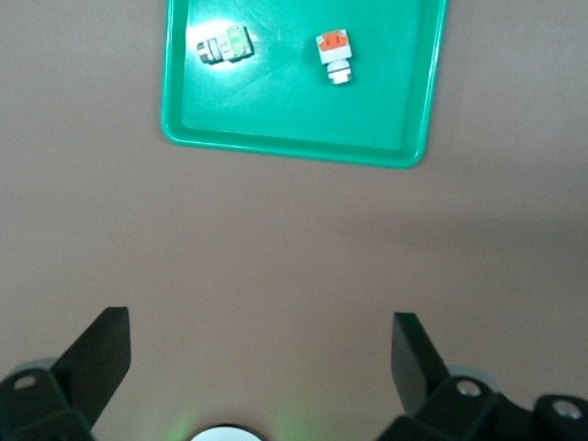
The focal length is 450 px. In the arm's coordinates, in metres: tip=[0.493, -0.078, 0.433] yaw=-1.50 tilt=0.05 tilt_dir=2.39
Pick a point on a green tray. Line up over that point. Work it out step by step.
Green tray: pixel (271, 103)
Spot straight below the gripper: (295, 174)
Error right in the image ≈ -0.029 m
Error up in the image ≈ 0.094 m
Image right, in the arm's axes = (cos(yaw), sin(yaw)) = (cos(-1.50), sin(-1.50)) = (0.071, -0.997)
Image up, in the arm's axes = (-sin(yaw), cos(yaw)) = (0.997, 0.071)
Move = error right · image right + error up · image up = -0.029 · (0.071, -0.997) + 0.094 · (0.997, 0.071) = (0.092, 0.036) m
New position = tip + move = (0.493, -0.078) + (0.092, 0.036) = (0.585, -0.042) m
Distance to move = √(0.092² + 0.036²) = 0.099 m
Lined up before moving (within 0.02 m)? 0.099 ≥ 0.02, so no
